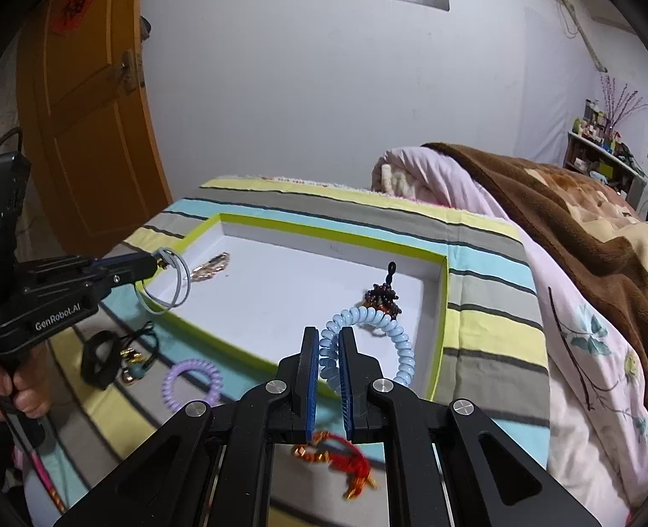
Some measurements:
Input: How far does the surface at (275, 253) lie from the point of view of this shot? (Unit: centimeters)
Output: 29.4 centimeters
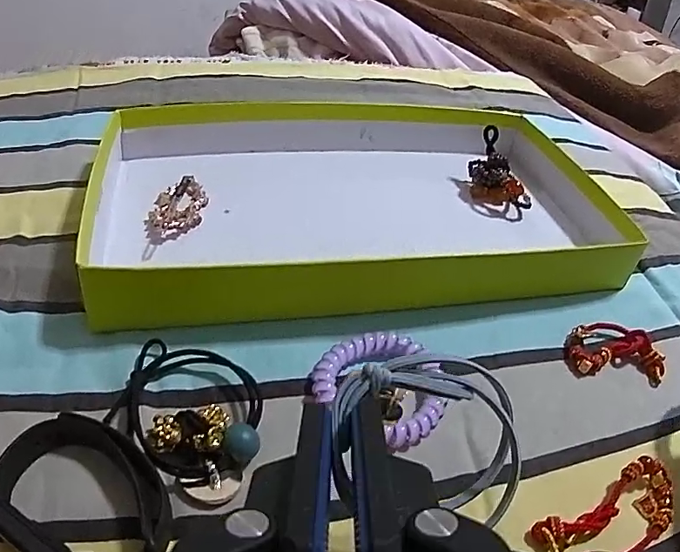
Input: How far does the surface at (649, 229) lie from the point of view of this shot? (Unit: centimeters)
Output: 32.1 centimeters
